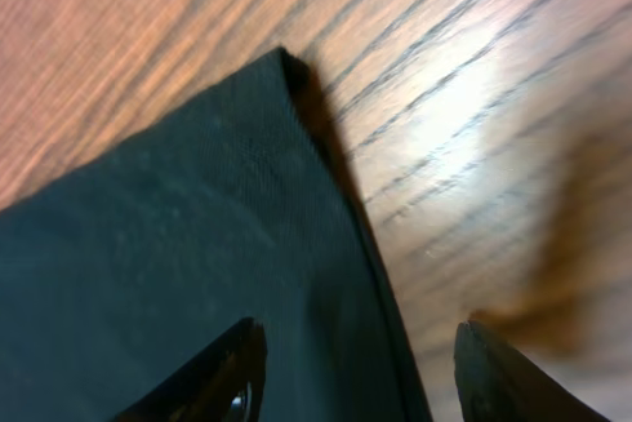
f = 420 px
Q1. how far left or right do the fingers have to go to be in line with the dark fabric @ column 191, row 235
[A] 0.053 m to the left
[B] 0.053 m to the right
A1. A

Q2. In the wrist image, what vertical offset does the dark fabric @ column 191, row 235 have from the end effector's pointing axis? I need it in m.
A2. 0.002 m up

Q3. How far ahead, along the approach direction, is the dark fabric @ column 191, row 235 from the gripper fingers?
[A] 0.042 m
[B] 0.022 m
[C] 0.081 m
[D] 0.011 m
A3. A

